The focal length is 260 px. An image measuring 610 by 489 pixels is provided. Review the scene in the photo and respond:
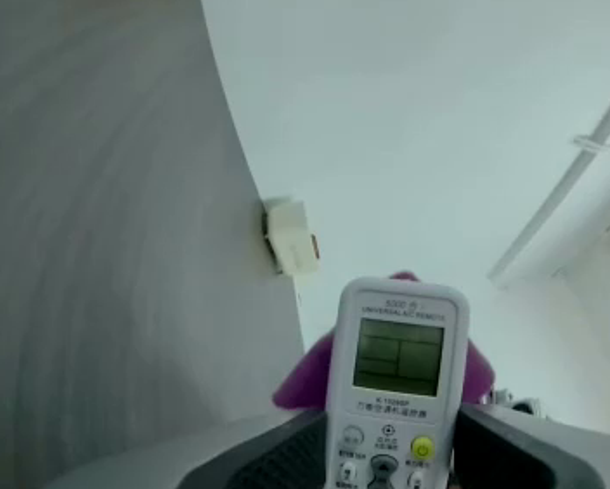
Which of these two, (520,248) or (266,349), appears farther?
(520,248)

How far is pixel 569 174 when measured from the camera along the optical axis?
842 mm

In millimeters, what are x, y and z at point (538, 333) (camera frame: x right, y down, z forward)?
(1889, 712, 1500)

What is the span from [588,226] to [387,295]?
217.0 centimetres

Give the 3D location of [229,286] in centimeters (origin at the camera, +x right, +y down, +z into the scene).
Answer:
(-12.1, 6.5, 42.3)

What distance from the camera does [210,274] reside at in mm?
364

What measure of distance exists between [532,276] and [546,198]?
3.602ft

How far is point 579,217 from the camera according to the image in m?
1.041

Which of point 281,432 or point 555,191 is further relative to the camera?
point 555,191

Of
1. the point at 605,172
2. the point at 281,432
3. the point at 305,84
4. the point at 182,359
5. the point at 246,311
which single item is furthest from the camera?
the point at 605,172

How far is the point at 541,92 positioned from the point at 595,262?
2.011 m

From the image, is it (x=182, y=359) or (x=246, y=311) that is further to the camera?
(x=246, y=311)

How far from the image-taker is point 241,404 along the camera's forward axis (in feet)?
1.067

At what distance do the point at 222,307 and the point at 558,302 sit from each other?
2.703 meters

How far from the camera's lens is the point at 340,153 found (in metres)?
0.757

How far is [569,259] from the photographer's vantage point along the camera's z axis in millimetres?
1520

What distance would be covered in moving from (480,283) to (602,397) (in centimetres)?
162.5

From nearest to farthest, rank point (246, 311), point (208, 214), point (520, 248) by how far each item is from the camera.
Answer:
1. point (208, 214)
2. point (246, 311)
3. point (520, 248)

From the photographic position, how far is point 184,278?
0.959 feet

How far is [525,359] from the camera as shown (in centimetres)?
141.8

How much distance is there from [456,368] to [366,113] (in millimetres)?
721

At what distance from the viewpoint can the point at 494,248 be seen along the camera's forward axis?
52.99 inches

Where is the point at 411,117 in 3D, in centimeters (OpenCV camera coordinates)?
(28.1, -37.2, 67.3)
